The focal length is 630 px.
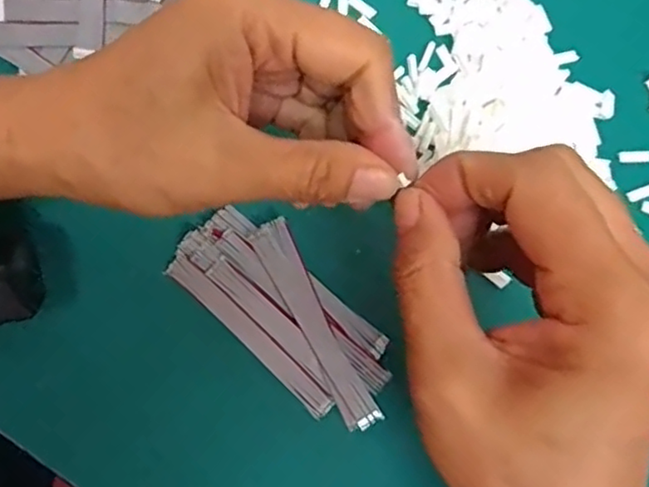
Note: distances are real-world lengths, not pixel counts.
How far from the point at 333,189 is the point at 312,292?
0.250 feet

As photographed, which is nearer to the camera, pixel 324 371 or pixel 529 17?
pixel 324 371

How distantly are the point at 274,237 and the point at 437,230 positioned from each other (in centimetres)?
9.2

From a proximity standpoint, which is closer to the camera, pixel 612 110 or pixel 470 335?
pixel 470 335

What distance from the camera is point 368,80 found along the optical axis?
0.183 m

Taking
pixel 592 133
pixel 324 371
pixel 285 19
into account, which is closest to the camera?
pixel 285 19

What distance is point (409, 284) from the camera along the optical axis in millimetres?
183

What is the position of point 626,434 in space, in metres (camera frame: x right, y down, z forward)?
(0.072, 0.046, 0.165)

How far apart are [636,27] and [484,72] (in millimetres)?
80

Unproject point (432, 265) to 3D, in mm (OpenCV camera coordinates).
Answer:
(30, 6, 182)

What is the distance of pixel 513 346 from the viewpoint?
6.91 inches

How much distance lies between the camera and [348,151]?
0.188 m

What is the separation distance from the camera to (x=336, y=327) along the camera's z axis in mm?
257

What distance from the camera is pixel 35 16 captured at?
264 mm

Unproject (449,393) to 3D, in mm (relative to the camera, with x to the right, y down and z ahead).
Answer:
(32, 40, 175)

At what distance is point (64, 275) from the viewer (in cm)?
26.4

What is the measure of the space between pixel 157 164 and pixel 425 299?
0.275ft

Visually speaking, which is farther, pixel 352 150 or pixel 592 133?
pixel 592 133

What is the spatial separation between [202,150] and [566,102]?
0.615 feet

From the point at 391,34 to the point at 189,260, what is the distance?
14.1 cm

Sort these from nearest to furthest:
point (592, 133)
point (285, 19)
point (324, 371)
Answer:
point (285, 19) → point (324, 371) → point (592, 133)

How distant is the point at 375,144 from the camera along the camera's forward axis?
0.192m

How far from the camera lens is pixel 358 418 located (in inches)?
9.88
